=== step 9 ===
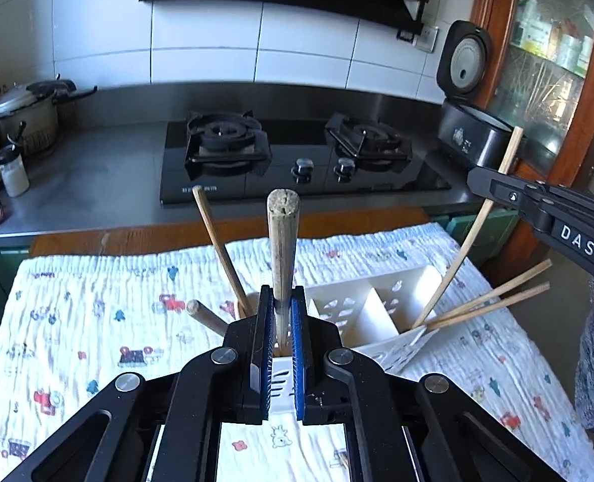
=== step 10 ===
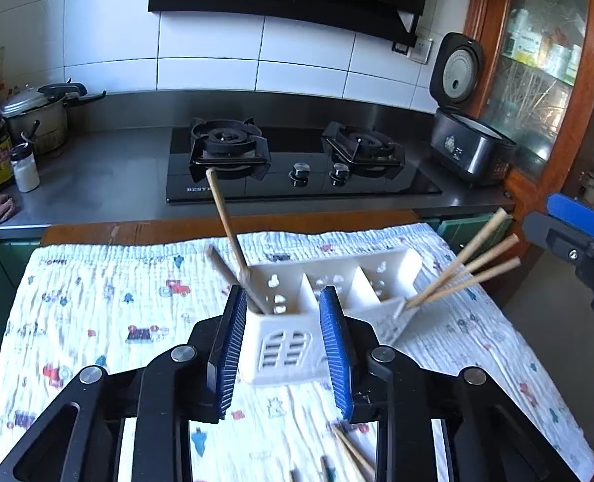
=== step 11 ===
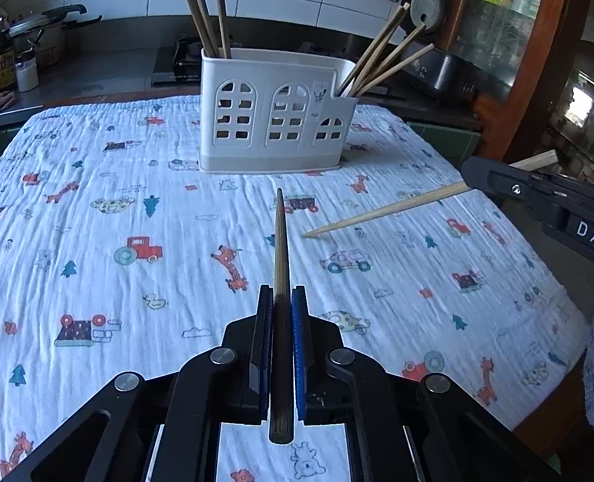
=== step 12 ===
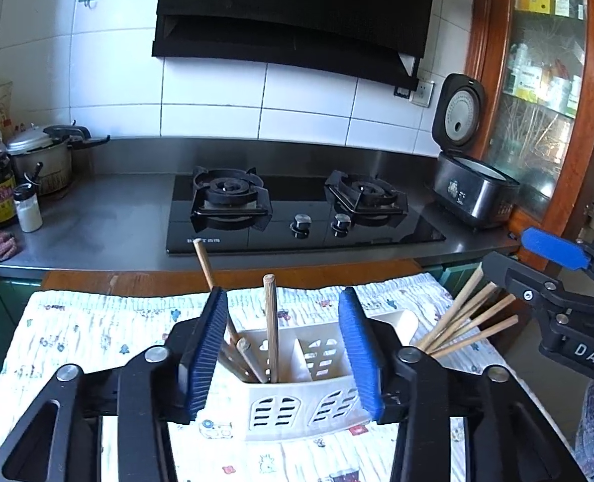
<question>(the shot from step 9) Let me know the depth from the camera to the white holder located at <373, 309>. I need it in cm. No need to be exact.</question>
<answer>29</answer>
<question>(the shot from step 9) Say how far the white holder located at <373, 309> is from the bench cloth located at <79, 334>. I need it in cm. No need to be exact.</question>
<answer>35</answer>
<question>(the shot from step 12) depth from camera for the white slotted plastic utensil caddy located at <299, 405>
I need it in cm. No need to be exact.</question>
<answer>26</answer>
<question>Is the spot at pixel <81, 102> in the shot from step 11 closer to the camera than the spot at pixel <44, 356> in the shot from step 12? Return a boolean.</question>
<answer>False</answer>
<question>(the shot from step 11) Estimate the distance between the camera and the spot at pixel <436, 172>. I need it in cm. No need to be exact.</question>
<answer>50</answer>
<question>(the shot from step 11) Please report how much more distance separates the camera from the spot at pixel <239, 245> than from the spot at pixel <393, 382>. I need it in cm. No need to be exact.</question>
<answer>21</answer>
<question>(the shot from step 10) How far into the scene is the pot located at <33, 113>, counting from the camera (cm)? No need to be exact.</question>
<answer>55</answer>
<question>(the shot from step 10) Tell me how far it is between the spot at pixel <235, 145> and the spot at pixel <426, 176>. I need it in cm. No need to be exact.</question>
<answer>60</answer>
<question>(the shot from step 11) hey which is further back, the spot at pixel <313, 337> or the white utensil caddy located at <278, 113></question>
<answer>white utensil caddy located at <278, 113></answer>
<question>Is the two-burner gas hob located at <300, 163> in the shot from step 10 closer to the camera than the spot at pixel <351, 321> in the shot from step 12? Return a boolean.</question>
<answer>False</answer>
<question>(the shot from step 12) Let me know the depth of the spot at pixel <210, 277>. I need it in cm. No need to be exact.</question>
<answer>25</answer>
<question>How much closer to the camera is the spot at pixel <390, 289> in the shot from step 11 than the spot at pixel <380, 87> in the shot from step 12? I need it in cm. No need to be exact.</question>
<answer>73</answer>
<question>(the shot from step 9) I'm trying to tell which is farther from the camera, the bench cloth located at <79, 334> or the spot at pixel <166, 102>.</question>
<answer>spot at pixel <166, 102></answer>
